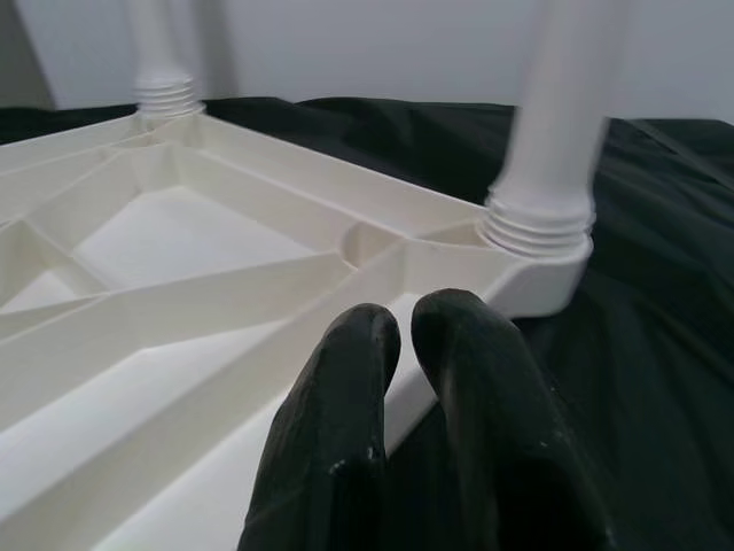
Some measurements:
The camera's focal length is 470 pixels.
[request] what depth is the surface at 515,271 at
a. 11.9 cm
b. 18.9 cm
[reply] b
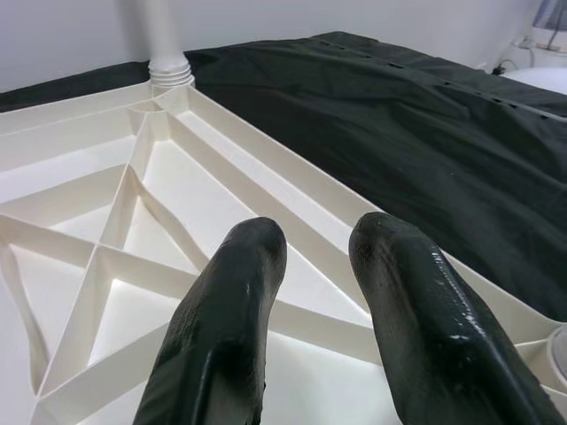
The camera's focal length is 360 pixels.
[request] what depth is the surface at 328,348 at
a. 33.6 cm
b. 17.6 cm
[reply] b
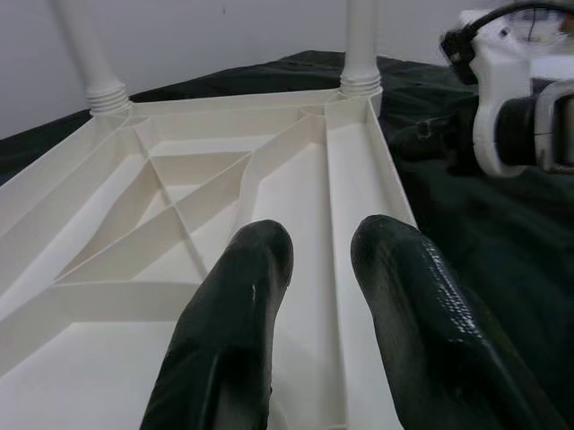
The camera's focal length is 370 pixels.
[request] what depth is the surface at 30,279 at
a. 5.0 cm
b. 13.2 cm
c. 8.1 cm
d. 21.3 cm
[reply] d
